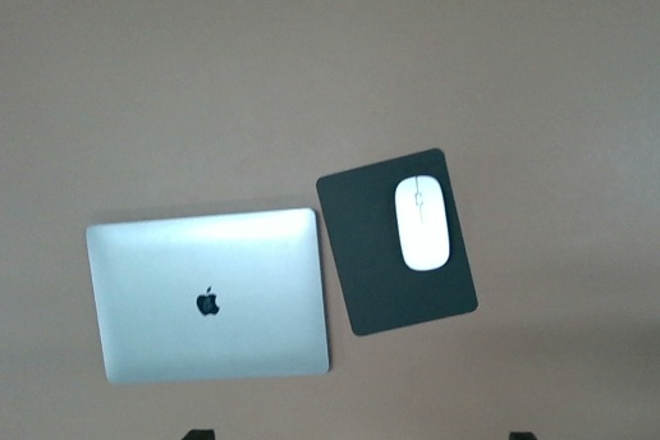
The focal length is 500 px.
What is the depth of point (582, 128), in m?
0.60
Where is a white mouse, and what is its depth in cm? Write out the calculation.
Position in the image: (418, 195)
Edge pixels: (415, 177), (429, 270)
Apparent size = sqrt((429 - 415)^2 + (270 - 177)^2) = 94 px
True size: about 11.4 cm
Depth = focal length * true size / apparent size = 500 * 11.4 / 94 = 60.6 cm
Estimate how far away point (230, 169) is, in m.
0.63
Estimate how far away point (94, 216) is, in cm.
64.6
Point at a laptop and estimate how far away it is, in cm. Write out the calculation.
Position in the image: (207, 297)
Edge pixels: (96, 308), (321, 290)
Apparent size = sqrt((321 - 96)^2 + (308 - 290)^2) = 226 px
True size: about 30.5 cm
Depth = focal length * true size / apparent size = 500 * 30.5 / 226 = 67.5 cm
